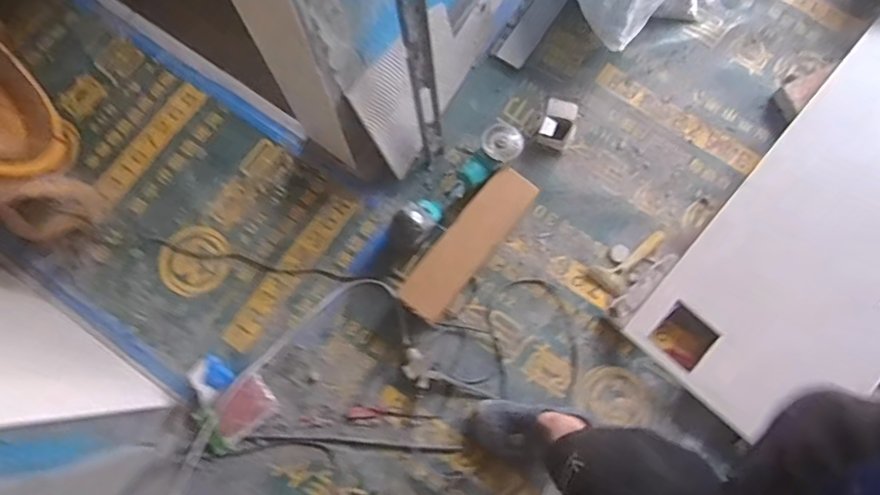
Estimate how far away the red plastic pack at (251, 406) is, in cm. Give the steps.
Edge pixels: (217, 433), (270, 390)
Real size ≈ 15.4 cm
Size in pixels = √((270 - 217)² + (433 - 390)²) = 68 px
Focal length ≈ 570 px
Distance from the camera = focal length × real size / size in pixels = 570 × 15.4 / 68 = 129.1 cm
